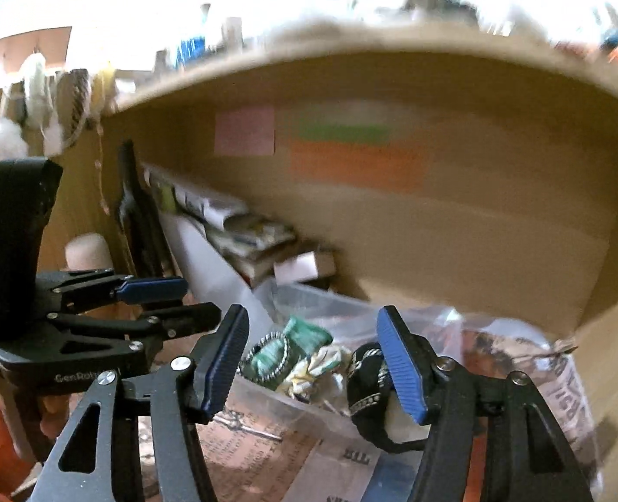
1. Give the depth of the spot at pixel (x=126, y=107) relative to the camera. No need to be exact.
27 centimeters
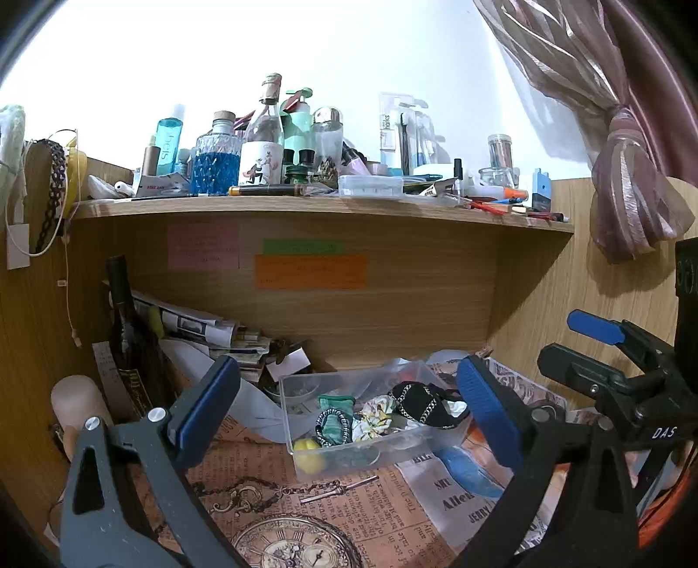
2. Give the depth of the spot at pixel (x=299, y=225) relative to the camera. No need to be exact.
46 centimeters
